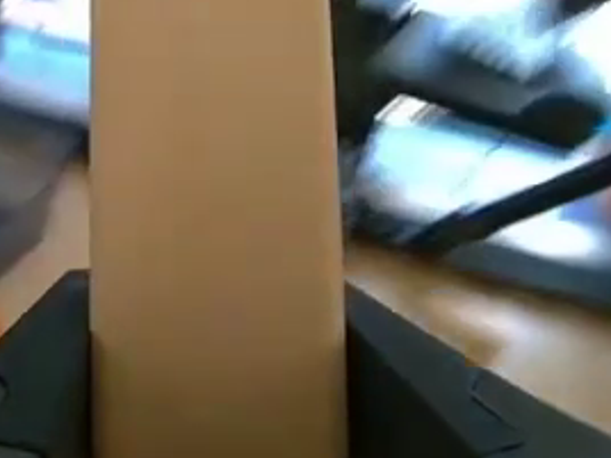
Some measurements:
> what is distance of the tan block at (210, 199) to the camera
8.7 cm
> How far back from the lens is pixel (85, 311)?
8.7 cm
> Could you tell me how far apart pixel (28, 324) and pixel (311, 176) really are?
3.8 cm
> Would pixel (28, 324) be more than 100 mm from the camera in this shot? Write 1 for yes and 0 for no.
0
